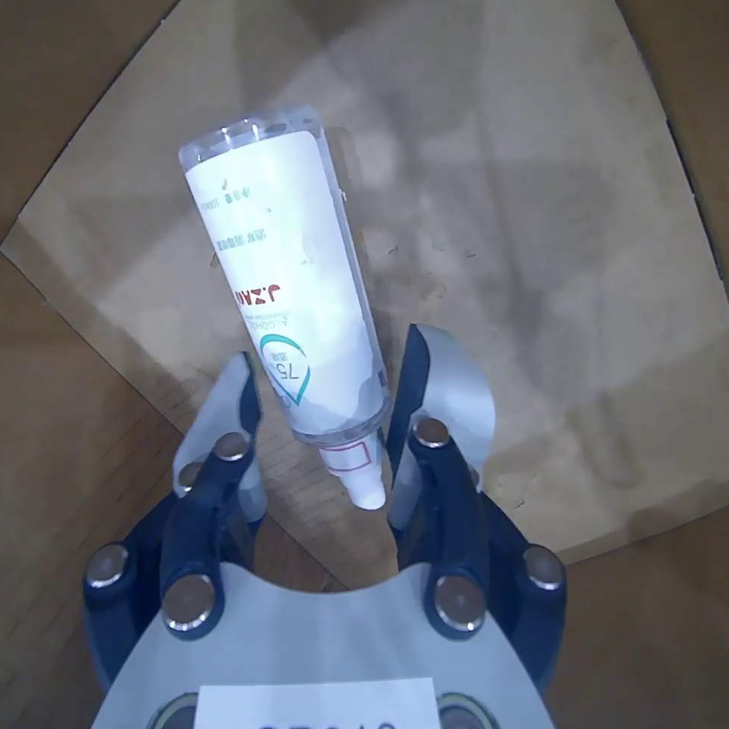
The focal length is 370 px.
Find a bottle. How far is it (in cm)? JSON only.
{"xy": [263, 184], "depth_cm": 8.7}
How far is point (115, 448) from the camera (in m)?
0.14
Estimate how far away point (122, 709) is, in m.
0.05
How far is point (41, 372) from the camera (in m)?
0.13
